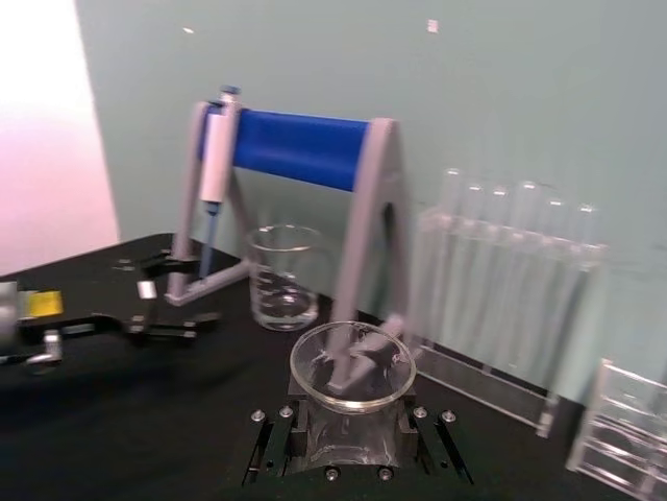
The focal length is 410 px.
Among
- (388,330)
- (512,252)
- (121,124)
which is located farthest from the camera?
(121,124)

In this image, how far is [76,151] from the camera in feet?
2.982

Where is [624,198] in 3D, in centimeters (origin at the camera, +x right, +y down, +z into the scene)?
(25.1, -4.4, 34.8)

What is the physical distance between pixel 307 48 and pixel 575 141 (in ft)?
1.068

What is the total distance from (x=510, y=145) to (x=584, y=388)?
0.259 metres

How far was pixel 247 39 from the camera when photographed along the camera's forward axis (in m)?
0.566

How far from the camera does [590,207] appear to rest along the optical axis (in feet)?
1.202

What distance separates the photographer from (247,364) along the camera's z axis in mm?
462

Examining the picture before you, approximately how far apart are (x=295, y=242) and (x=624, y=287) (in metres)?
0.365

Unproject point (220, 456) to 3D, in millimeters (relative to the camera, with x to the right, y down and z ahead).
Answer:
(-96, 178, 352)

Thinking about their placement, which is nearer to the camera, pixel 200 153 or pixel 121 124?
pixel 200 153

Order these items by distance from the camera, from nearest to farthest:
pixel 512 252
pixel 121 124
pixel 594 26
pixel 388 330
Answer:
pixel 594 26 < pixel 512 252 < pixel 388 330 < pixel 121 124

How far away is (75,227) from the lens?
3.136ft

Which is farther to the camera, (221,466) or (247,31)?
(247,31)

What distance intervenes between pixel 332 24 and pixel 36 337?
43.3 centimetres

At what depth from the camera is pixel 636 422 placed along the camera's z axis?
14.82 inches

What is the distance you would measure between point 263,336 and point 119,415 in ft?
0.584

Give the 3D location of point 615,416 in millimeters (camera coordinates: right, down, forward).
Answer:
(269, 157, 385)

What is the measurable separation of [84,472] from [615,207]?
0.502m

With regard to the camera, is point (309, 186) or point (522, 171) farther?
point (309, 186)

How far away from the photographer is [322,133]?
0.419 meters

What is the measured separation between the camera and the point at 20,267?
889 mm

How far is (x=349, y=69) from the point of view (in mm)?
479
